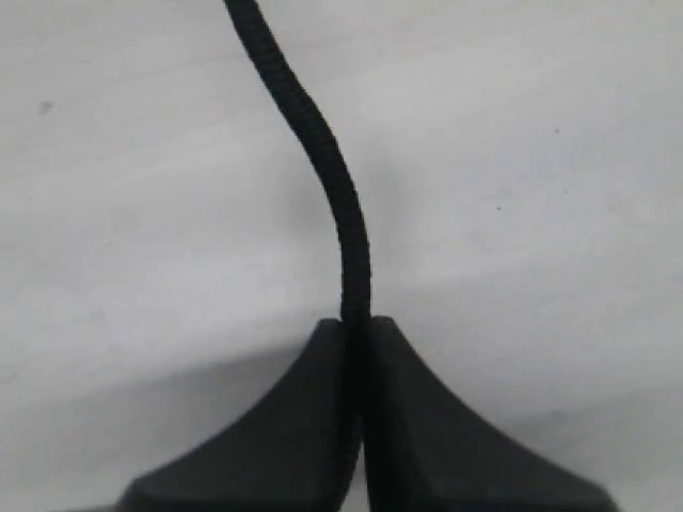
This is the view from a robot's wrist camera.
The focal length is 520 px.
[request] what's the real distance the surface at (487, 33) to the surface at (94, 110)
No need to be exact. Tell me briefly.
[reply] About 5 inches, straight-line.
[request] What's the camera's distance to the surface at (411, 372)? No need to be exact. Tell me briefly.
[reply] Roughly 4 inches.
[request] At what distance from the camera does the surface at (327, 209) appear? No need to be exact. Tell me briefly.
[reply] 6 inches, roughly.
[request] What's the depth to the surface at (94, 110)? No need to be exact. Tell me briefly.
[reply] About 6 inches from the camera.
[request] is the surface at (487, 33) closer than 3.7 inches to the camera
[reply] no
[request] What distance separates the surface at (620, 397) from the camera? No need to be exact. Tell me briefly.
[reply] Approximately 6 inches.
[request] Estimate the distance between the camera and the surface at (241, 324). No need to be exact. Tell me briefly.
[reply] 6 inches.
[request] camera to the surface at (142, 184) distance pls
No need to be exact. Tell me briefly.
[reply] 6 inches, roughly.
